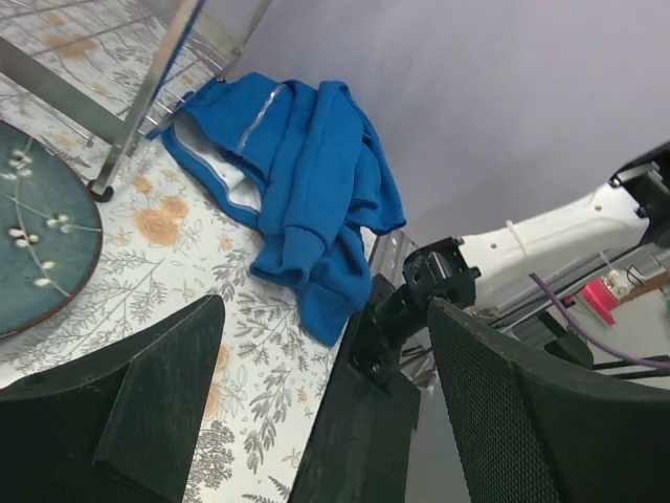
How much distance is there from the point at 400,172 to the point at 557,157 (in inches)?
10.20

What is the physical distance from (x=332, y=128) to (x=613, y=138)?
0.45m

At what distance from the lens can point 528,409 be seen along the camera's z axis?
0.07 metres

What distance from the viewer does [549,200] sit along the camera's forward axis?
71.6 centimetres

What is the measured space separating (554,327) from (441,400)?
0.71m

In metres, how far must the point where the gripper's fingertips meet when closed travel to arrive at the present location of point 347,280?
0.31

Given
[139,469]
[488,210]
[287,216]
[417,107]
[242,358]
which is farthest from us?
[488,210]

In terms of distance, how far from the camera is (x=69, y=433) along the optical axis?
62mm

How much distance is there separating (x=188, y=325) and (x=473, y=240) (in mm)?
417

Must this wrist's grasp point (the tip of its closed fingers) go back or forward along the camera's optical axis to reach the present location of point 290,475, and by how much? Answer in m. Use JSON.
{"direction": "forward", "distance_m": 0.189}

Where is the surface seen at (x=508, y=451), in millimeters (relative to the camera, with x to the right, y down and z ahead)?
(37, 40, 83)

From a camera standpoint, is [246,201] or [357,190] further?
[357,190]

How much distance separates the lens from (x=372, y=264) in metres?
0.66

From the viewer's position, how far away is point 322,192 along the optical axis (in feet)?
1.66

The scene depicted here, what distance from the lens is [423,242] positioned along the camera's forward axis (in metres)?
0.81

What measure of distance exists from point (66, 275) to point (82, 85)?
10.97 inches

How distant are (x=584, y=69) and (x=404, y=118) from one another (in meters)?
0.27

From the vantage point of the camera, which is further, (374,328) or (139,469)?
(374,328)

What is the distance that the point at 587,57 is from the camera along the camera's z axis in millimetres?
594

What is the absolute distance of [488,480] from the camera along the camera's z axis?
93 millimetres

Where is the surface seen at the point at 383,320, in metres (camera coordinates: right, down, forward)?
(0.073, 0.083, 0.527)

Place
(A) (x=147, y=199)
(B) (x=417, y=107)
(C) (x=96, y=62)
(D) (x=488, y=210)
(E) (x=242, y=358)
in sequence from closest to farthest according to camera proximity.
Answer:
(E) (x=242, y=358) → (A) (x=147, y=199) → (C) (x=96, y=62) → (B) (x=417, y=107) → (D) (x=488, y=210)

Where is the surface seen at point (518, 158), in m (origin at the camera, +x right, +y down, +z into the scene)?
(0.325, -0.163, 0.690)

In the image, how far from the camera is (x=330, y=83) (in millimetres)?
632

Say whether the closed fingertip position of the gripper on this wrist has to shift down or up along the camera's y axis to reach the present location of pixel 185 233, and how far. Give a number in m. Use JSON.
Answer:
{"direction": "up", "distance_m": 0.041}

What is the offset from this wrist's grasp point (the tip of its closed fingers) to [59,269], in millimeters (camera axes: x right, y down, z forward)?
(-192, -8, 144)

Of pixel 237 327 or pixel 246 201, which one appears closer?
pixel 237 327
